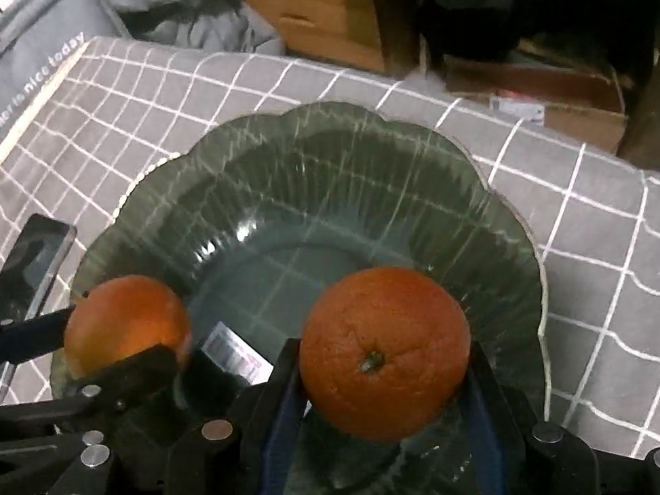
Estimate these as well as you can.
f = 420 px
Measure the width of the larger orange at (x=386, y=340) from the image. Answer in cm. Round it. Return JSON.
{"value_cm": 4}

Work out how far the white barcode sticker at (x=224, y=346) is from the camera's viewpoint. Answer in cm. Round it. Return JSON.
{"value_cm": 21}

